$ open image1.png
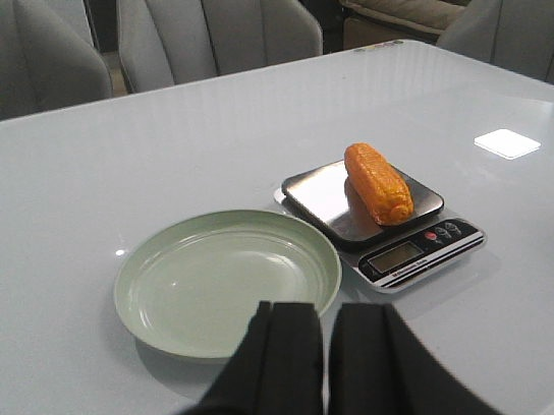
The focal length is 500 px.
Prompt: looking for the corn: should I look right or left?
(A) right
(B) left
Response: (A) right

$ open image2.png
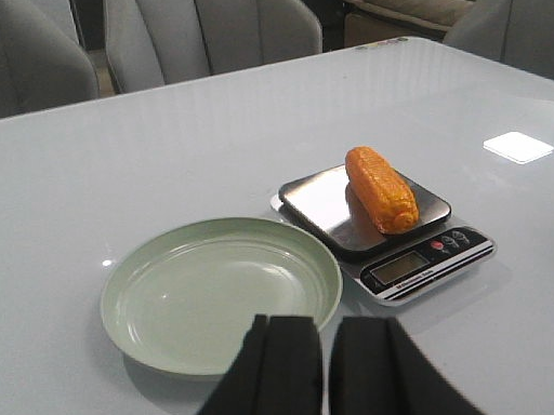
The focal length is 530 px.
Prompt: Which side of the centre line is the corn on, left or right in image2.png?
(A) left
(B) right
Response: (B) right

